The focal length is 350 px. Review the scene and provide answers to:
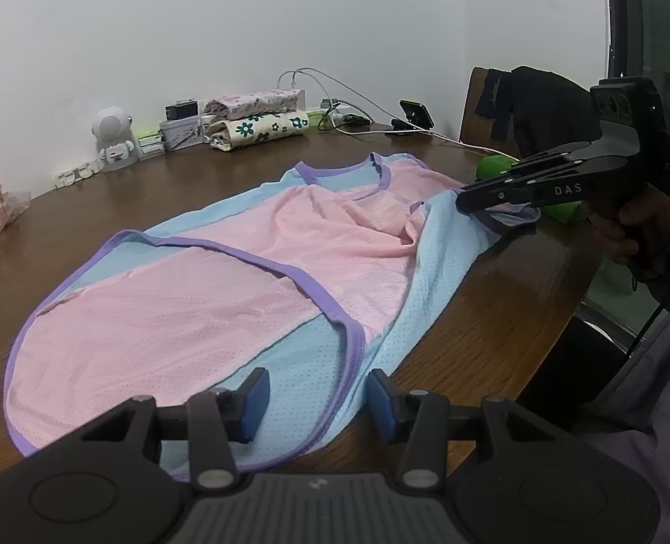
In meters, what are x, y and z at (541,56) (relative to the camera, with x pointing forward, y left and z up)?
(0.926, -0.754, 0.796)

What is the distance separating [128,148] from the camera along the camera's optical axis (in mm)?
601

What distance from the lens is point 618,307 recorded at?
1198mm

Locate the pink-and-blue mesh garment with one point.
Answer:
[235, 283]

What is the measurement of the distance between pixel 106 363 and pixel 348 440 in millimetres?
155

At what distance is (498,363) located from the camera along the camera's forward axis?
18.6cm

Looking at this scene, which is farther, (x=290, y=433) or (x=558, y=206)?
(x=558, y=206)

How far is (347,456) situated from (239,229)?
22.6 cm

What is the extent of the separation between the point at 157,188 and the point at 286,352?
14.89 inches

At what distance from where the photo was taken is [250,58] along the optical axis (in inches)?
28.48

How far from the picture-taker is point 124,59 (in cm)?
54.1

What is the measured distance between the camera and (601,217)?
22.9 cm

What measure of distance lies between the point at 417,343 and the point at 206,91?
2.510 ft

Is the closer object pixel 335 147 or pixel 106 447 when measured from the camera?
pixel 106 447

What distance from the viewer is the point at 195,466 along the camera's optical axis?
0.06 meters

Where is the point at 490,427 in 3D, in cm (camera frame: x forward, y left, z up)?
(7.6, -4.0, -3.9)

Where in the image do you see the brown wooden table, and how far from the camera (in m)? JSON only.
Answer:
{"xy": [484, 330], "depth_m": 0.209}

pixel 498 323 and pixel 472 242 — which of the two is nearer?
pixel 498 323

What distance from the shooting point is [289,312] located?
220mm
